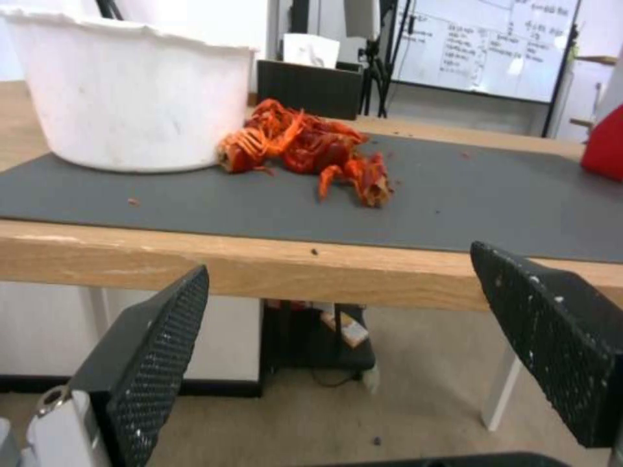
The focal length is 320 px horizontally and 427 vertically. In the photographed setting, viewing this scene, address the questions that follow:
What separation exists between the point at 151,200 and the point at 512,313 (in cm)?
23.2

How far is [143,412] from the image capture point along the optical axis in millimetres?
73

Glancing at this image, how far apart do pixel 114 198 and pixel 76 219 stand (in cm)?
3.4

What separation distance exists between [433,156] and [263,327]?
3.056 feet

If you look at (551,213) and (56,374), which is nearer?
(551,213)

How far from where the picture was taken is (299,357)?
1.158m

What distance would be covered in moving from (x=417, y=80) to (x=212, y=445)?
2.454 meters

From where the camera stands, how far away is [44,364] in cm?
99.7

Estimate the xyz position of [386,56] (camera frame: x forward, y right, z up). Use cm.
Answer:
(209.8, 50.1, 89.9)

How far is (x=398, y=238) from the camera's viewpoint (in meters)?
0.229

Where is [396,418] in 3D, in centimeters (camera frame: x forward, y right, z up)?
(110.1, 29.7, -47.8)

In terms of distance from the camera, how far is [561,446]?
3.603ft

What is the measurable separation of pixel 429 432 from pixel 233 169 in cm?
106.3

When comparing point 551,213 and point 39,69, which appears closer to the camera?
point 39,69

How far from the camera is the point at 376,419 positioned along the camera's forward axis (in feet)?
3.567

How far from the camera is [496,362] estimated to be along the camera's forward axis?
54.04 inches

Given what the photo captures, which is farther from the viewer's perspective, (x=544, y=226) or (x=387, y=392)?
(x=387, y=392)

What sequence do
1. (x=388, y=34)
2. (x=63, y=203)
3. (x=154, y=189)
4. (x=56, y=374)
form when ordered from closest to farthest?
(x=63, y=203) → (x=154, y=189) → (x=56, y=374) → (x=388, y=34)

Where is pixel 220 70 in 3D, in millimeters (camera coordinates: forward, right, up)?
(277, -79, 109)

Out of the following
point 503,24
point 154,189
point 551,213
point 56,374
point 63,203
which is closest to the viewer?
point 63,203

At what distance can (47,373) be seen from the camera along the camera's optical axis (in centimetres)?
101.1

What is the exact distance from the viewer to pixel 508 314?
0.098 metres
